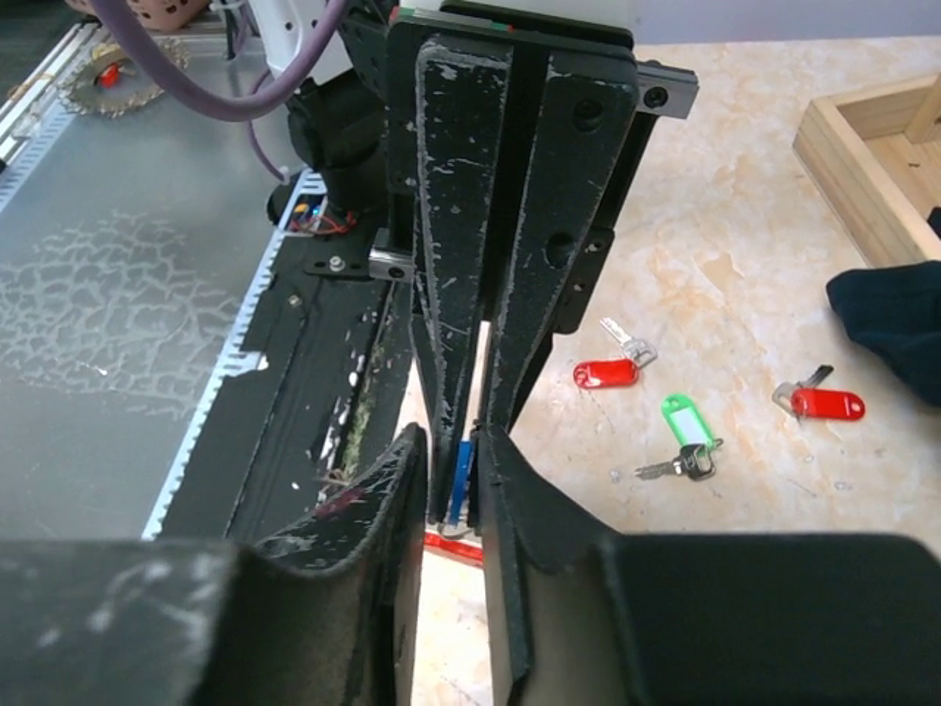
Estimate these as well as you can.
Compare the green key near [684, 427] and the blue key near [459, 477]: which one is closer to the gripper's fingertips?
the blue key
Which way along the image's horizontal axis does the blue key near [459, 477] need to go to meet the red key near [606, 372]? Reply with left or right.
right
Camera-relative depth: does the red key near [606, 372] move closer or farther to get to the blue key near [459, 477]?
closer
